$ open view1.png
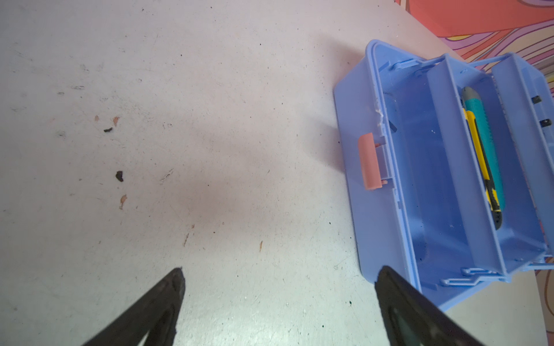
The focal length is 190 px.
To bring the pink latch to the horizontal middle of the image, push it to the left.
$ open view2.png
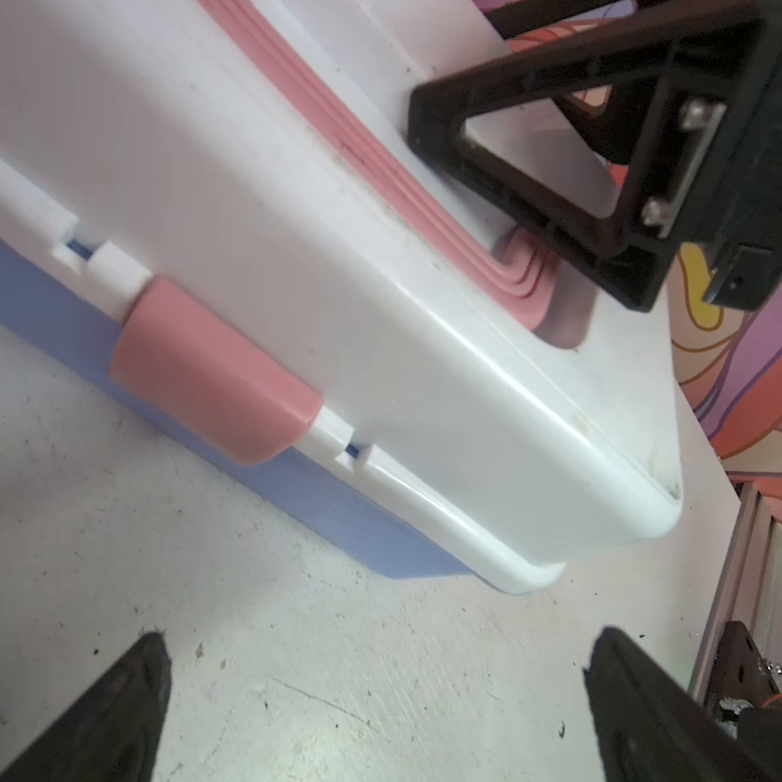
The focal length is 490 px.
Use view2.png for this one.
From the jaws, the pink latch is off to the left as seen in the photo.
